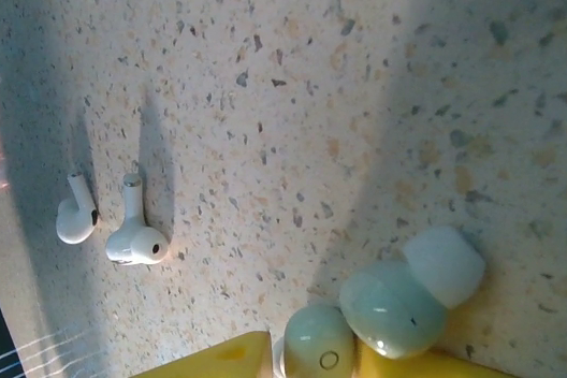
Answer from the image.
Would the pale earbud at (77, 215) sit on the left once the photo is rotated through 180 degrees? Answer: no
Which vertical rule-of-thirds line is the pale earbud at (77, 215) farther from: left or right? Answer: right
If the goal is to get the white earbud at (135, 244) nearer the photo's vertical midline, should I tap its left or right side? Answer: left
